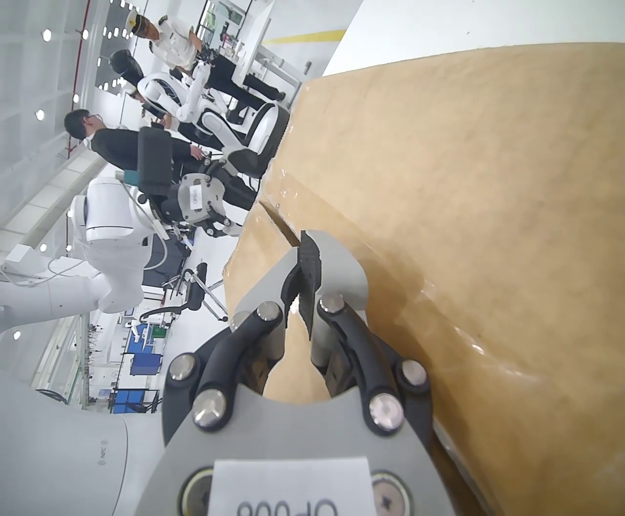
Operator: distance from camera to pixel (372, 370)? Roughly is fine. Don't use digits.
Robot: six centimetres
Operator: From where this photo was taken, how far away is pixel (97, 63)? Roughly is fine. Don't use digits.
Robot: four hundred eighty-three centimetres
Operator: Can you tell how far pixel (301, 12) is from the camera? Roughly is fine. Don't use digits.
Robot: two hundred eighty-eight centimetres
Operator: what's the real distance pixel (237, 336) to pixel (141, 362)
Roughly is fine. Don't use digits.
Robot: five hundred thirty-four centimetres
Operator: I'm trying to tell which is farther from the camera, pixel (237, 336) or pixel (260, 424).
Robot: pixel (237, 336)
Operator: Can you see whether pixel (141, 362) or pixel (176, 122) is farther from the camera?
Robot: pixel (141, 362)
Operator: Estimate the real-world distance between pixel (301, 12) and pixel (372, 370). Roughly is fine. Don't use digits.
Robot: four hundred twenty-two centimetres
